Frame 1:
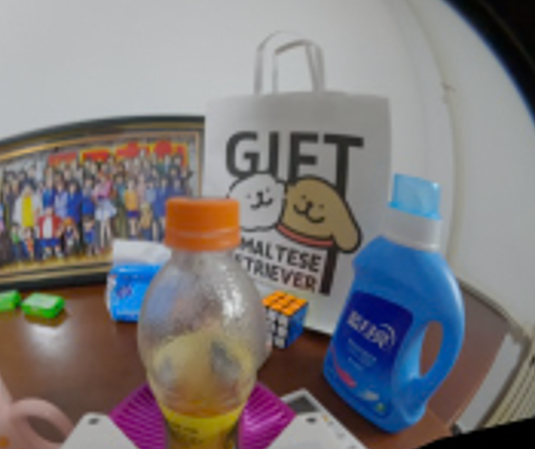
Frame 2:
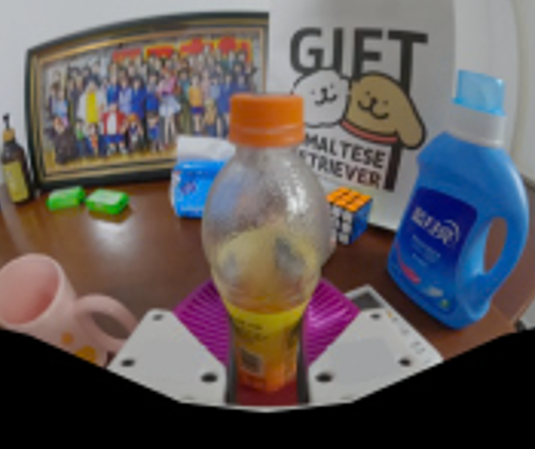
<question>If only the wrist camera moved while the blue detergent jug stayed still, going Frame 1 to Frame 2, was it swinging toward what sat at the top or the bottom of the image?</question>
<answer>The bottom.</answer>
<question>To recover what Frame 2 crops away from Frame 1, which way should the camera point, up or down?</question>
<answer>Up.</answer>
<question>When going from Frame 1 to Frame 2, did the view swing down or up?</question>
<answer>Down.</answer>
